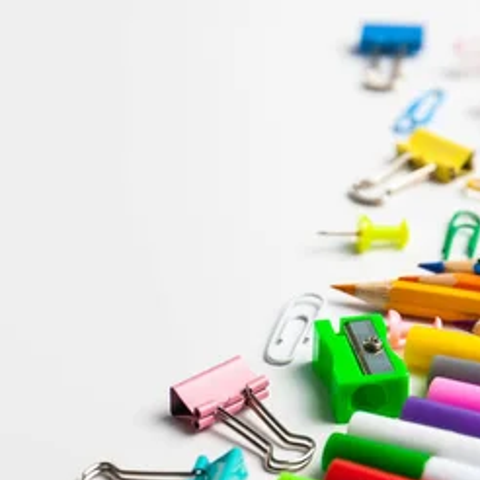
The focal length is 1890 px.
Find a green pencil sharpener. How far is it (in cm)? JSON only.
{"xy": [360, 367], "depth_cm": 41.0}
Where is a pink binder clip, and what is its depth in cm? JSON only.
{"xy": [229, 406], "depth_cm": 41.0}
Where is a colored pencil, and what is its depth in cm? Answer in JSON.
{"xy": [453, 303], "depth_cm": 43.3}
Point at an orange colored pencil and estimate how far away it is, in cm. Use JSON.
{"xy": [467, 283], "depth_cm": 43.6}
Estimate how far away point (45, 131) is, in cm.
53.6
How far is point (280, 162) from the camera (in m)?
0.511
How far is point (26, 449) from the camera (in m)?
0.403
